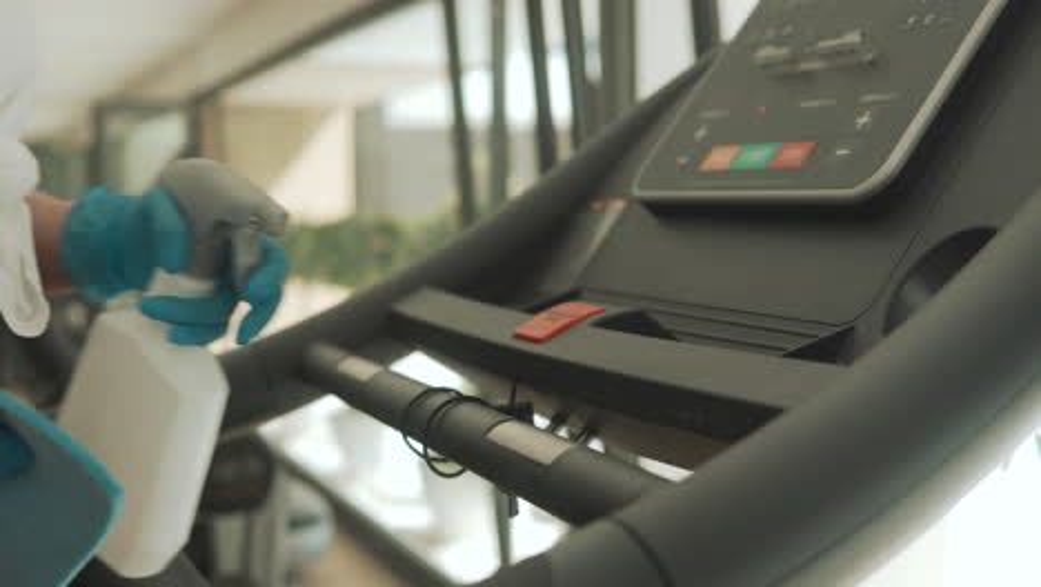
How far away does the spray nozzle at (223,216) sit from the point where this was shot? In cm, please. Answer: 103.4
Camera distance of the blue rubber glove at (152,245)? In cm, please. Answer: 110.5
Measure the straight-line distance from the blue rubber glove at (152,245) to the white spray bottle at (165,379). In cm, please. Answer: 10.8
Which has the larger depth value, the point at (728,107) or the point at (163,321)? Answer: point at (728,107)
Say whether the point at (721,276) is located less than 52 centimeters from the camera that shot this. Answer: no
Work out how far the spray nozzle at (223,216) is from the point at (797,299). In cm, please. Answer: 43.6
How far away from the viewer does the white spray bottle at (165,379) sit? In cm, please. Answer: 105.2
how far away is the point at (797,299) from the camera in this shot
In cm, please. Answer: 117.9
